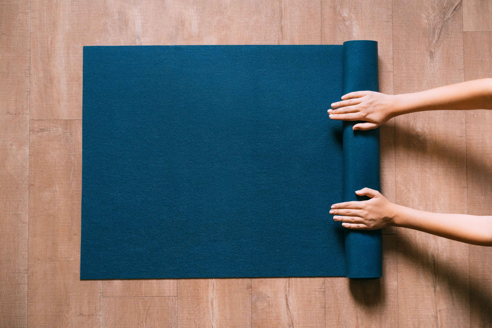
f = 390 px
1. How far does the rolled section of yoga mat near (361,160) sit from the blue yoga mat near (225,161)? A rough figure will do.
0.35 meters
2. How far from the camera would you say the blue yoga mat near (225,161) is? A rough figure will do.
1.05 meters
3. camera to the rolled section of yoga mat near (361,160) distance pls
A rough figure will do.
0.98 meters
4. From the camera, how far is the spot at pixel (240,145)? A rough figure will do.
1.05 meters
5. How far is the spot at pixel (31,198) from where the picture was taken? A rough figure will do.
1.06 meters
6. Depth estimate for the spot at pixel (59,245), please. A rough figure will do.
1.05 meters
